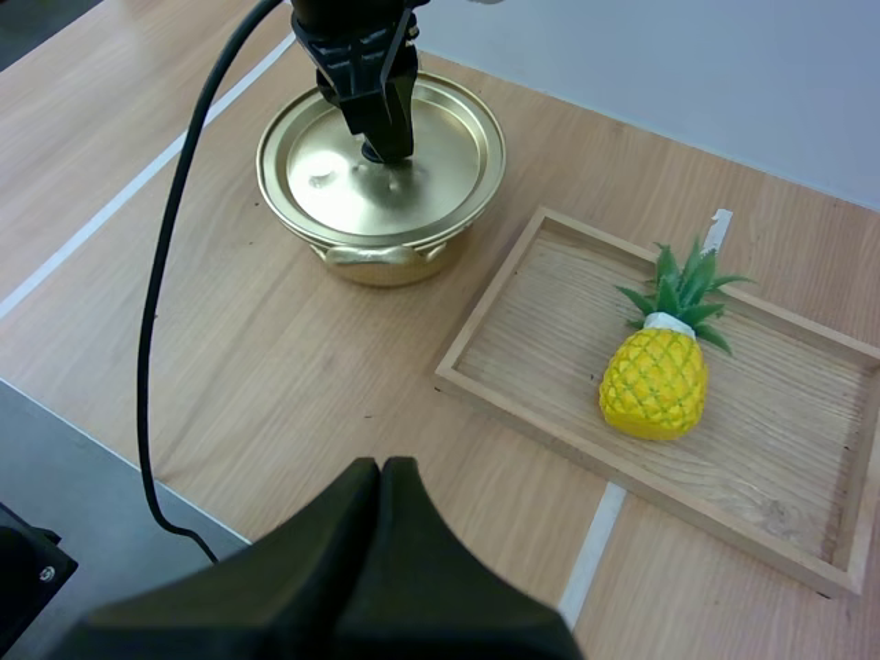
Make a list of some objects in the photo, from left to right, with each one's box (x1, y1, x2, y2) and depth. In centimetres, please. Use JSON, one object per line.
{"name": "wooden tray", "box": [436, 209, 880, 595], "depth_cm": 32.8}
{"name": "yellow toy pineapple", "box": [600, 242, 748, 440], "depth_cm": 29.2}

